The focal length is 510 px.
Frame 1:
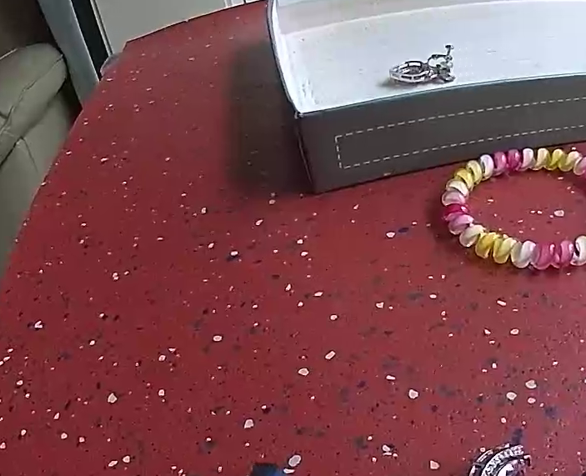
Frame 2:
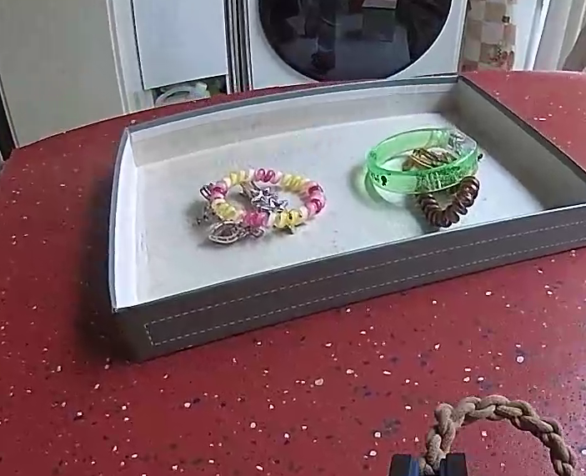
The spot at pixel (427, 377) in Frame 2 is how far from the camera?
22.7 cm
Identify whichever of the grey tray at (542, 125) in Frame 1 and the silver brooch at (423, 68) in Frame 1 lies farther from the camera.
the silver brooch
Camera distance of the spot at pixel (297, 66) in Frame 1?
31.1 cm
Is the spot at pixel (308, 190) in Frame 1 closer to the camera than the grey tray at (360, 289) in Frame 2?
yes
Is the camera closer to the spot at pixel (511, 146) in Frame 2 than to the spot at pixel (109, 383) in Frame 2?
no
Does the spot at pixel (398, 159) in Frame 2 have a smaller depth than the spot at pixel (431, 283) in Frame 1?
no
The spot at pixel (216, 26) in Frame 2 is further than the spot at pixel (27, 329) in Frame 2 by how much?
97.1 cm
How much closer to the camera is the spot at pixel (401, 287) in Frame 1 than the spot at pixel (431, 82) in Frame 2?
27.0 cm
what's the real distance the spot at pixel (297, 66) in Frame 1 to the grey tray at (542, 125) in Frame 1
16.5 cm
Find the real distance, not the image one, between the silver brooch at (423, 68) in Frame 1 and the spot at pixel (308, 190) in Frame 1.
10.3 cm
